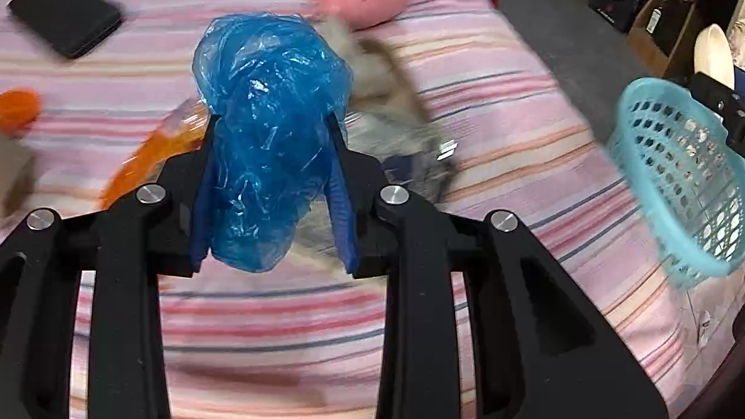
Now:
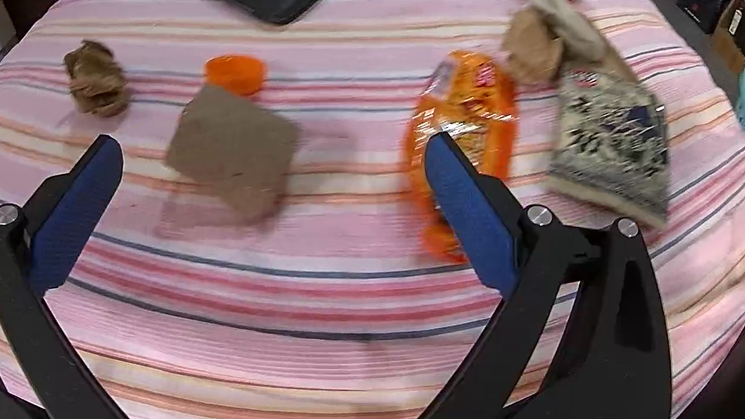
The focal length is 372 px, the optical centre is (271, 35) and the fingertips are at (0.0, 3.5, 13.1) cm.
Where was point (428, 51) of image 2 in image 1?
[185, 85]
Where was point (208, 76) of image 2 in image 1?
out of view
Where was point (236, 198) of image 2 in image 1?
out of view
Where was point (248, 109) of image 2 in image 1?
out of view
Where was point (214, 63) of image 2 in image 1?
[0, 98]
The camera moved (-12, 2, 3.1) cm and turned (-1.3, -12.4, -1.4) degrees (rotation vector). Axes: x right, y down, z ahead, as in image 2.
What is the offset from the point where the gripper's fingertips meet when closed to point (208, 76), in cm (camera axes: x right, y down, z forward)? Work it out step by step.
Same point in image 1: out of view, so can't triangulate
Depth by eye ≈ 23.9 cm
Right of the camera = (x − centre x) × depth / focal length = (208 − 271) × 23.9 / 372 = -4.0 cm
Down from the camera = (y − centre y) × depth / focal length = (76 − 35) × 23.9 / 372 = 2.6 cm
From the fingertips = (right, down, depth) − fingertips = (-4.0, 2.6, 23.9) − (0.0, 3.5, 13.1) = (-4.0, -0.9, 10.8) cm
Between the fingers? no
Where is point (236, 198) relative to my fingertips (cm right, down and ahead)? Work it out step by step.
Same point in image 1: out of view, so can't triangulate
Depth by eye ≈ 16.0 cm
Right of the camera ≈ -1.6 cm
Down from the camera ≈ 7.6 cm
From the fingertips = (right, down, depth) − fingertips = (-1.6, 7.6, 16.0) − (0.0, 3.5, 13.1) = (-1.6, 4.1, 2.9) cm
Between the fingers? no
